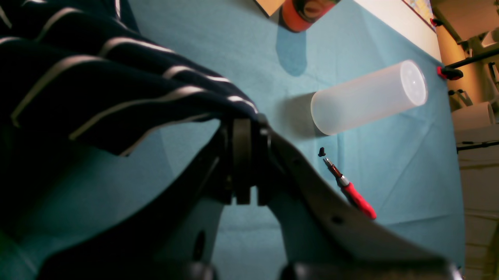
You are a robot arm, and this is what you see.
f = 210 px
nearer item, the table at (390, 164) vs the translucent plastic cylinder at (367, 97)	The translucent plastic cylinder.
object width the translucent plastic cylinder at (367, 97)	6.4 cm.
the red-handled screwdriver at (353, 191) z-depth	37.0 cm.
